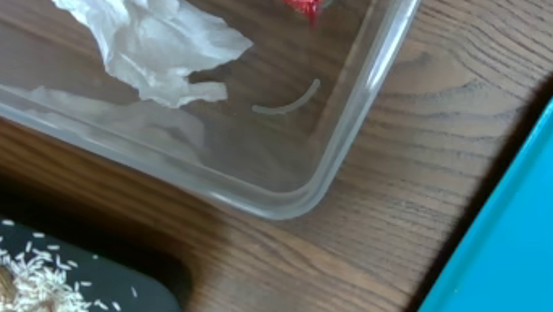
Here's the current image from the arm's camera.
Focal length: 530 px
how far between the spot at x=398, y=92 and the spot at x=133, y=23
I need it in mm.

About 132 millimeters

How far away does the spot at x=474, y=236 sit from the point where this was shot, in mm?

About 272 millimeters

Would you say the spot at x=479, y=44 or the spot at x=12, y=219 is farther from the camera?

The spot at x=12, y=219

